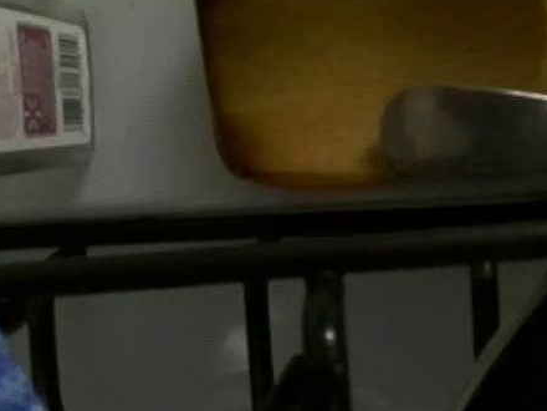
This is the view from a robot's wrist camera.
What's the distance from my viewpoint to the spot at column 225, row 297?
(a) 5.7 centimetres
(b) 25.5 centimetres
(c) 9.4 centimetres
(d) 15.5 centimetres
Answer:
b
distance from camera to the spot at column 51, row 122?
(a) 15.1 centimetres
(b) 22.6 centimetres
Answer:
b
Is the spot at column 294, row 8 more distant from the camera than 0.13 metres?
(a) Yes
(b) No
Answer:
a
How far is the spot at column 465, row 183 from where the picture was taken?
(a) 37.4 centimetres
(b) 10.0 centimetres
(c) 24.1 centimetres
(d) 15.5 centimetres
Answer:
c
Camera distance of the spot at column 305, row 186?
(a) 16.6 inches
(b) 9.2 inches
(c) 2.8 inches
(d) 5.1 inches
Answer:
b
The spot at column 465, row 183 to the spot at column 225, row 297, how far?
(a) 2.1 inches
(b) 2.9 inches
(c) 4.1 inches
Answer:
b
